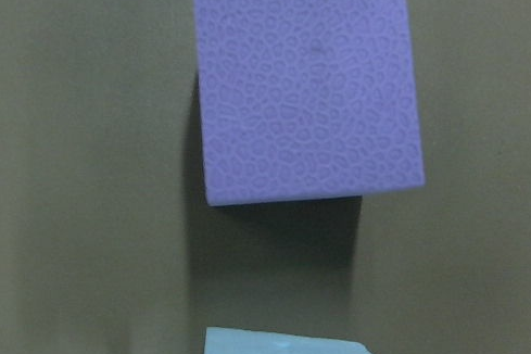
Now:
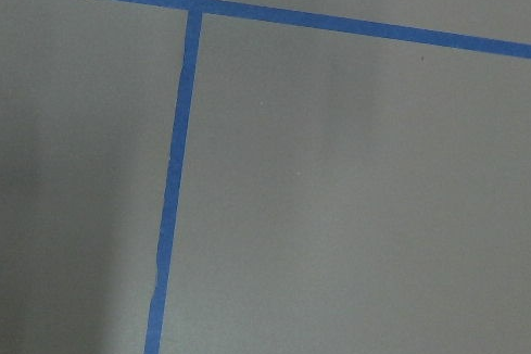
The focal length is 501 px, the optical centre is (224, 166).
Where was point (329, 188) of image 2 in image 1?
out of view
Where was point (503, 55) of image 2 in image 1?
out of view
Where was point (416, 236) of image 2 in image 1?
out of view
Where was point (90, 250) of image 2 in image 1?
out of view
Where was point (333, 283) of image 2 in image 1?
out of view
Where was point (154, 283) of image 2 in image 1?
out of view
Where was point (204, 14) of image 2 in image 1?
out of view
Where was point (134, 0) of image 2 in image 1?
out of view
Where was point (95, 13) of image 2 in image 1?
out of view
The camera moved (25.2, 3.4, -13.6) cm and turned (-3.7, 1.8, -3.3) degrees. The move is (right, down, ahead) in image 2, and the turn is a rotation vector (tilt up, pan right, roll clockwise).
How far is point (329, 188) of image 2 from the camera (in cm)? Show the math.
Match in image 1: out of view, so can't triangulate
Estimated depth ~ 35.3 cm
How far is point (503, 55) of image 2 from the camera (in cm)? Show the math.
Match in image 1: out of view, so can't triangulate
Estimated depth ~ 36.1 cm
